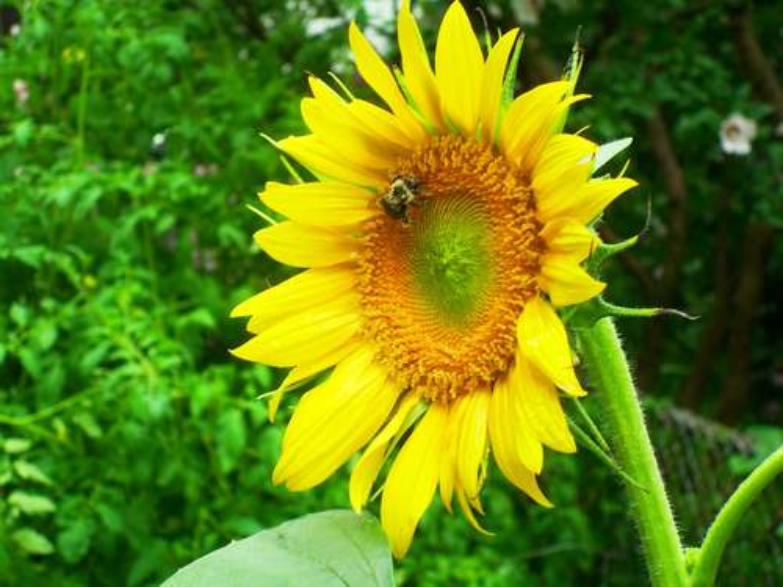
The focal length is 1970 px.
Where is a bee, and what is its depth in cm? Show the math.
Pixel: (401, 198)
Opposite edges: (393, 218), (412, 176)
Size in the image = √((412 − 393)² + (218 − 176)²) = 46 px
Real size ≈ 1.5 cm
Depth = focal length × real size / size in the image = 1970 × 1.5 / 46 = 64.2 cm
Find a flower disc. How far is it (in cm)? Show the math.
Pixel: (453, 268)
Opposite edges: (431, 396), (472, 140)
Size in the image = √((472 − 431)² + (396 − 140)²) = 259 px
Real size ≈ 8.5 cm
Depth = focal length × real size / size in the image = 1970 × 8.5 / 259 = 64.7 cm
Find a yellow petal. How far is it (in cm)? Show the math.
Pixel: (414, 479)
Opposite edges: (395, 556), (437, 404)
Size in the image = √((437 − 395)² + (556 − 404)²) = 158 px
Real size ≈ 4.8 cm
Depth = focal length × real size / size in the image = 1970 × 4.8 / 158 = 59.8 cm
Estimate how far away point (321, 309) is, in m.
0.636
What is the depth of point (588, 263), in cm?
56.6
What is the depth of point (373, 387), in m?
0.631
